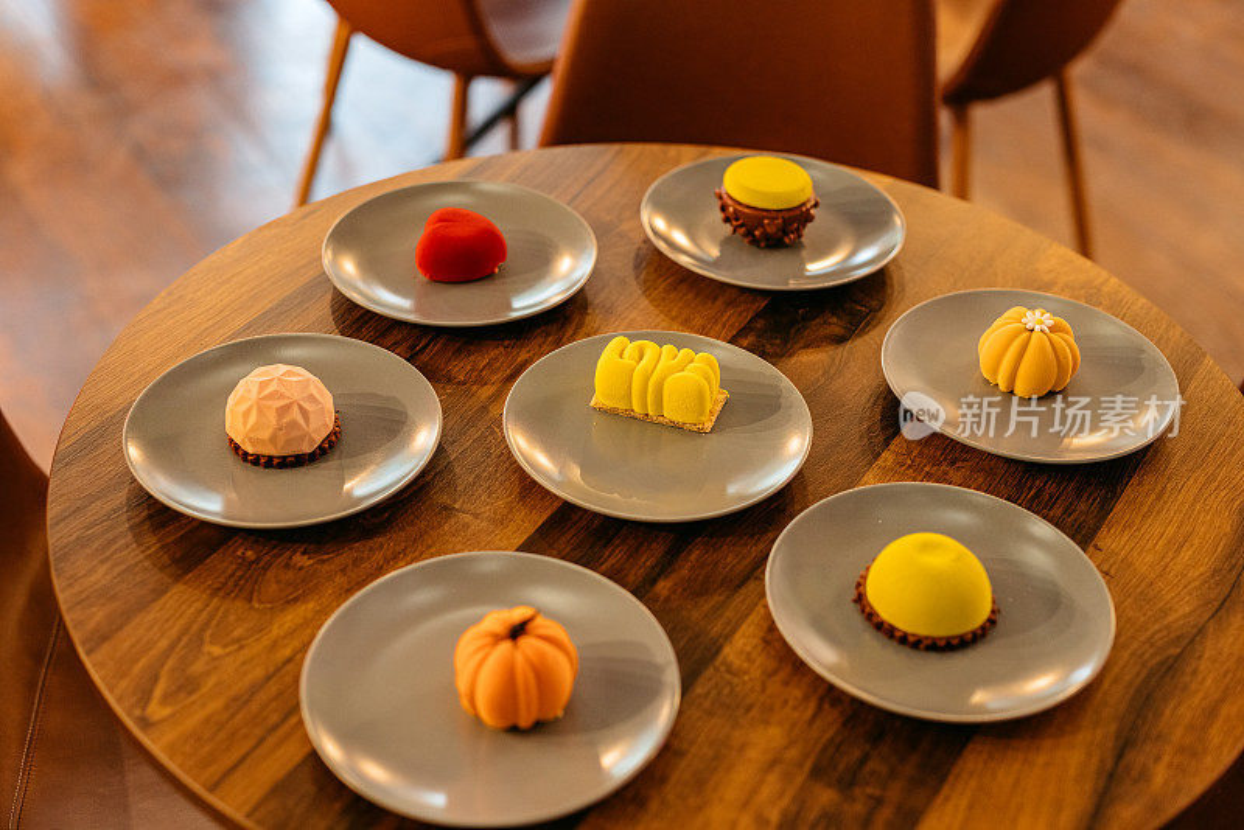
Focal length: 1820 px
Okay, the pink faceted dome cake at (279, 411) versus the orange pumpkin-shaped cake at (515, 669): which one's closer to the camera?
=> orange pumpkin-shaped cake
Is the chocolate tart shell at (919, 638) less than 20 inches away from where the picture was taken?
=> No.
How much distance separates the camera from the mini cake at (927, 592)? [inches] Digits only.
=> 41.5
